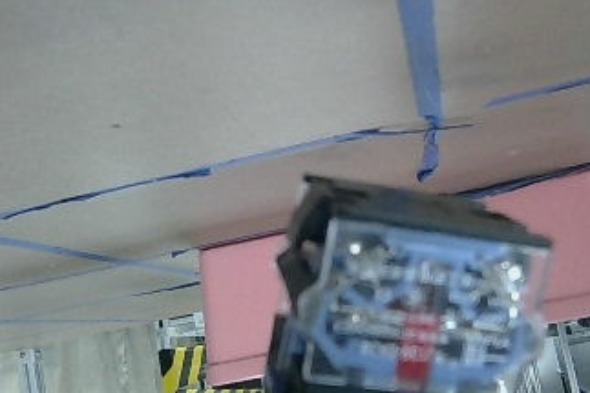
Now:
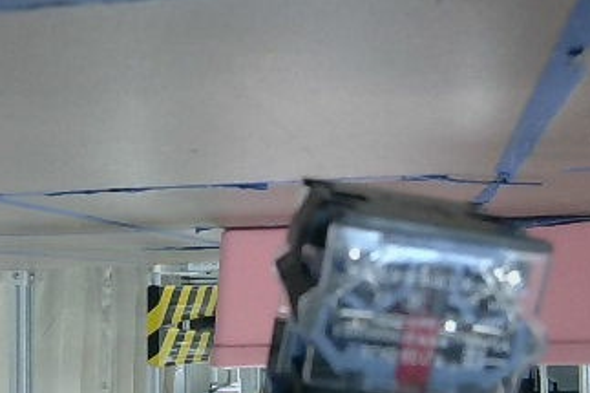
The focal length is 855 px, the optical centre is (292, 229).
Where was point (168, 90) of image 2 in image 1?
[54, 36]
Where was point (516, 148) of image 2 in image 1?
[422, 77]
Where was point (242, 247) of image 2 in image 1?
[220, 266]
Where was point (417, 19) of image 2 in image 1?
out of view
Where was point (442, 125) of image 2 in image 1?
[337, 51]
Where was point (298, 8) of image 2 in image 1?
out of view
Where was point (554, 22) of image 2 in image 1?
out of view
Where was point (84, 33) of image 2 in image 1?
out of view
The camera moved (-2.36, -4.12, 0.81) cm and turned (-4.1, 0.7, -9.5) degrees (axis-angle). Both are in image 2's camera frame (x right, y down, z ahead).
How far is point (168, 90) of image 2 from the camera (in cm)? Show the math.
Match in image 1: (54, 36)
Lens distortion: small
Corrected for the turn = (54, 36) rotated by (4.1, -0.7, 9.5) degrees = (79, -69)
Parallax in y = -69 - 90 = -159 px
Pixels from centre = -69 - 229 = -298 px
Depth = (focal length * move down - pixels from centre * move ahead) / parallax = (855 * (-4.12) - (-298) * 0.81) / (-159) = (-3522.6 - (-241.38)) / (-159) = -3281.22 / (-159) = 20.6 cm
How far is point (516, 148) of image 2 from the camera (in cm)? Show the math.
Match in image 1: (422, 77)
Lens distortion: small
Corrected for the turn = (422, 77) rotated by (4.1, -0.7, 9.5) degrees = (442, 37)
Parallax in y = 37 - 148 = -111 px
Pixels from centre = 37 - 229 = -192 px
Depth = (focal length * move down - pixels from centre * move ahead) / parallax = (855 * (-4.12) - (-192) * 0.81) / (-111) = (-3522.6 - (-155.52)) / (-111) = -3367.08 / (-111) = 30.3 cm
